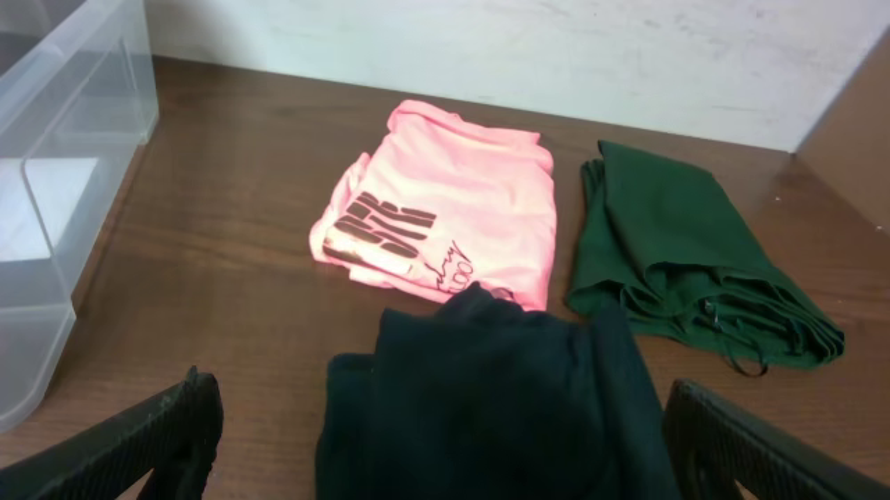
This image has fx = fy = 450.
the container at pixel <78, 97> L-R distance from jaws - 21.2 cm to the left
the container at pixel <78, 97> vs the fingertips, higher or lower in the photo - higher
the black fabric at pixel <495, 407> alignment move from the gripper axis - 2.9 cm to the right, then 10.7 cm down
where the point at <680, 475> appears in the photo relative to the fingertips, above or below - below
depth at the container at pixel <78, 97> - 26.0 cm
